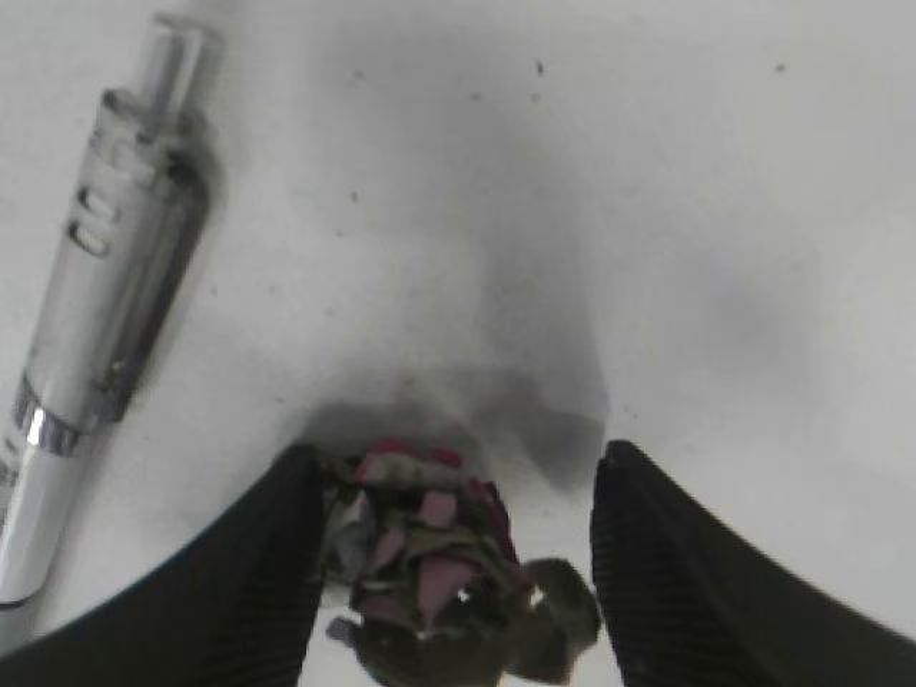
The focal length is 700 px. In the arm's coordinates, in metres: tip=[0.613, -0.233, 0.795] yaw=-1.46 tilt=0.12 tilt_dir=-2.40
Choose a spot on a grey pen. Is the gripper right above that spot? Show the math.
Grey pen: pixel (138, 206)
Going straight down, the gripper lands at: (454, 463)
Gap right in the picture ≈ -0.042 m
Gap up in the picture ≈ 0.049 m
Picture right, in the arm's axes = (cos(yaw), sin(yaw)) = (cos(-1.46), sin(-1.46)) = (0.111, -0.994)
Picture up, in the arm's axes = (-sin(yaw), cos(yaw)) = (0.994, 0.111)
Move = gap right × picture right + gap up × picture up = -0.042 × (0.111, -0.994) + 0.049 × (0.994, 0.111) = (0.044, 0.047) m
Target = tip + move = (0.613, -0.233) + (0.044, 0.047) = (0.657, -0.186) m
Length of the move = √(0.044² + 0.047²) = 0.064 m
Lined up (within 0.02 m)? 0.064 ≥ 0.02, so no
